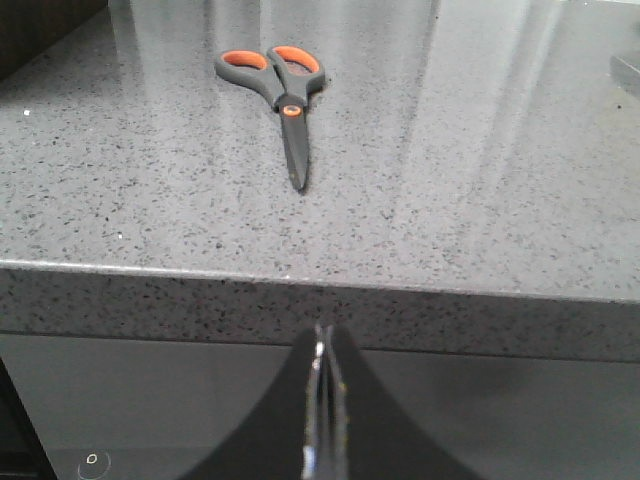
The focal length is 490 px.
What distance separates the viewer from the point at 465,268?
212 millimetres

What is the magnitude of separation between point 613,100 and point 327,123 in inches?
9.69

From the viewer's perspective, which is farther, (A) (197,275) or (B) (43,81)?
(B) (43,81)

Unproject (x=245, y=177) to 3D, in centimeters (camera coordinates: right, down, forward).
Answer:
(-4.1, -2.7, 25.5)

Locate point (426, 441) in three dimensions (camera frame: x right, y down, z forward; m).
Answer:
(0.015, 0.030, 0.070)

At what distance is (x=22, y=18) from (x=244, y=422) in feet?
1.185

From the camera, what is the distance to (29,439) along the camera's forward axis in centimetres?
30.3

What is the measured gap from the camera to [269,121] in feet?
1.021

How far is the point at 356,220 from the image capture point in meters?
0.233

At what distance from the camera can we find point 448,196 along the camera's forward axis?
25.8 centimetres

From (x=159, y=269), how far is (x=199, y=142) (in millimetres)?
108

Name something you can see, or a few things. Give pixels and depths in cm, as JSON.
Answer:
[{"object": "scissors", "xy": [285, 84], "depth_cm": 33.9}]

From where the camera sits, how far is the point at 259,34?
0.455m

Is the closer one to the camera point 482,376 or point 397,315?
point 397,315

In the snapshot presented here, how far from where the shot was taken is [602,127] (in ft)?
1.149

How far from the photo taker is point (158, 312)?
0.205 metres

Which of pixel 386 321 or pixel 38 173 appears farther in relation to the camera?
pixel 38 173

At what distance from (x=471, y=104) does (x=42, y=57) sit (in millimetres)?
314
